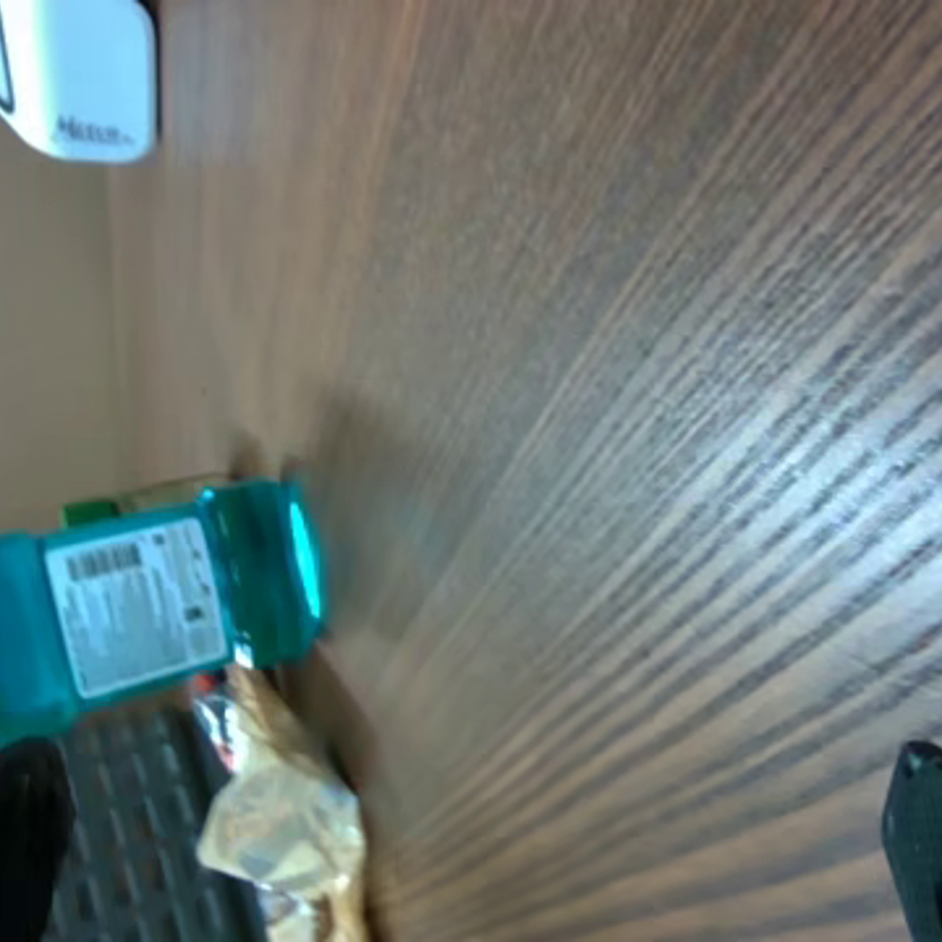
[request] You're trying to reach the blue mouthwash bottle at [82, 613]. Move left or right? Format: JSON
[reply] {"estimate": "left"}
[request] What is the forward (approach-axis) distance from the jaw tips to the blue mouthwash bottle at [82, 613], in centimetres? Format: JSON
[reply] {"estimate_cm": 18.6}
